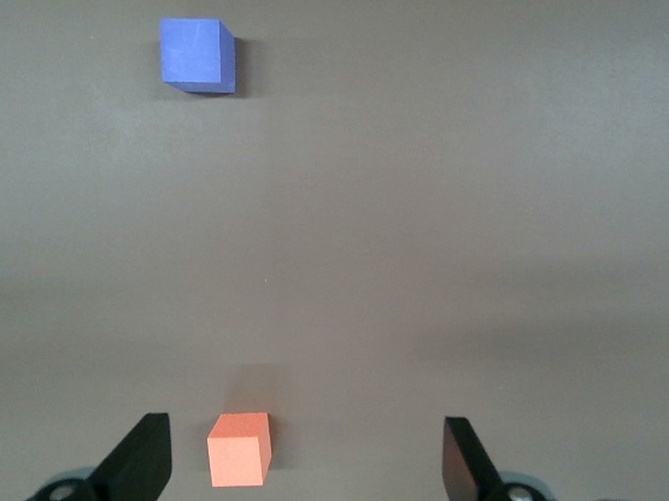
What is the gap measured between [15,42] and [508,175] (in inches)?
22.73

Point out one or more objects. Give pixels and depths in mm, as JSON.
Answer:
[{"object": "purple block", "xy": [197, 54], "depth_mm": 461}, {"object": "orange block", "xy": [239, 449], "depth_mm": 539}]

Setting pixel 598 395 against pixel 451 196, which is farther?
pixel 598 395

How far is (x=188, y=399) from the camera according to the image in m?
0.59

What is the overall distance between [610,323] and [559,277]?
8.9 centimetres

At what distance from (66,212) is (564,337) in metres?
0.62

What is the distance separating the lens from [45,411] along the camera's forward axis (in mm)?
604

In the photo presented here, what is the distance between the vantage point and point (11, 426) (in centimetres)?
60.9

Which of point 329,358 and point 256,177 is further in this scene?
point 329,358

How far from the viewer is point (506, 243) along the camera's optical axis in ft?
1.80

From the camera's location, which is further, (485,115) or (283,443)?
(283,443)

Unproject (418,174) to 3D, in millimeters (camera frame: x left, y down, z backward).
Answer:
(-97, -88, -539)

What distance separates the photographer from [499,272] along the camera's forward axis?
55.6 cm

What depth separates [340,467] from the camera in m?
0.61

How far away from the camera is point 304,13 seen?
0.51 meters

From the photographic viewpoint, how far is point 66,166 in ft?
1.80

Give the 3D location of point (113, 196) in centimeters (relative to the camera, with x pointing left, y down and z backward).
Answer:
(26.1, -6.3, -55.3)

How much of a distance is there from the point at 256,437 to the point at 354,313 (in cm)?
18.5
